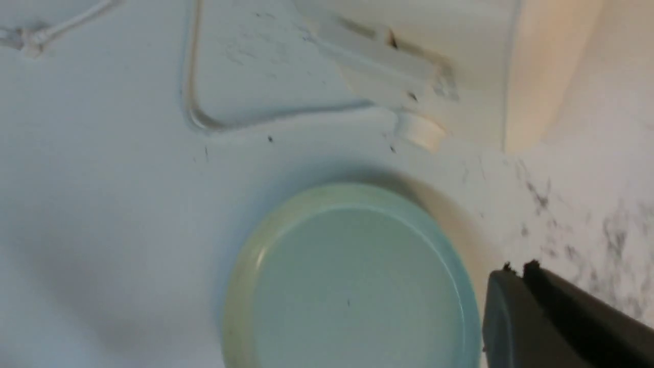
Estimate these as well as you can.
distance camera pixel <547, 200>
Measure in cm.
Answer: Roughly 30.8 centimetres
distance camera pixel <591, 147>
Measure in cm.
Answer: Roughly 30.3 centimetres
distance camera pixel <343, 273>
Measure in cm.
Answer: Roughly 32.9 centimetres
